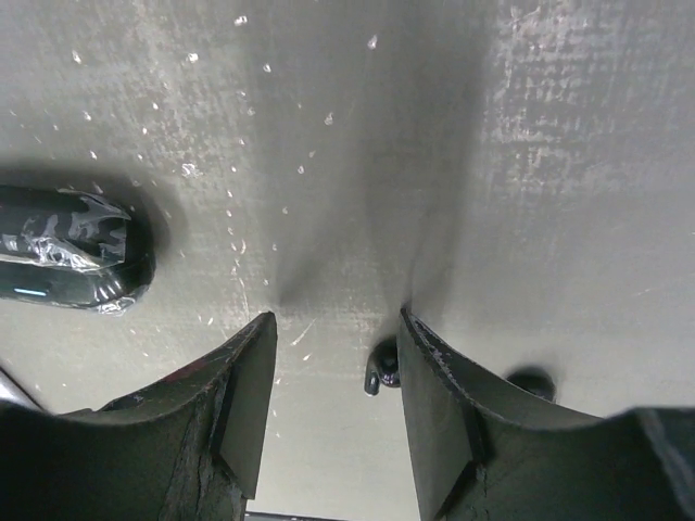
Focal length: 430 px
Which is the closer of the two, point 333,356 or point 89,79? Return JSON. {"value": "point 89,79"}
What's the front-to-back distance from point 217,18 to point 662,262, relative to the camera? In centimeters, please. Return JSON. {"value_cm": 2.6}
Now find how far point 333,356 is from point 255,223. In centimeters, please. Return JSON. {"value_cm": 6.5}
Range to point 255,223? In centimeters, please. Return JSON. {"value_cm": 13.2}
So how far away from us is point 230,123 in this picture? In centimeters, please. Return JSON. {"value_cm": 11.3}
